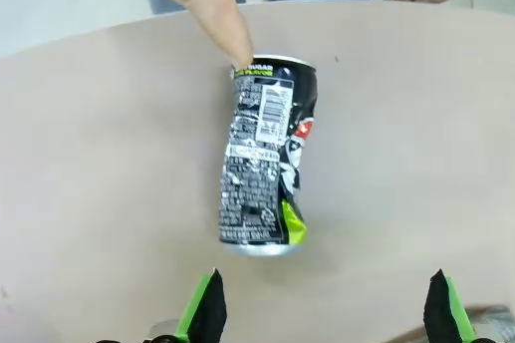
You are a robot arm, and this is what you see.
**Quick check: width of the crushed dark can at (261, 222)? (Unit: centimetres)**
Looks like 4.5 cm.

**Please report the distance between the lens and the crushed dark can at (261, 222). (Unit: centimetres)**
About 19.4 cm.

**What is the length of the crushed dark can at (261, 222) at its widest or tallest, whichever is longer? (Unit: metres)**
Roughly 0.111 m at its longest.

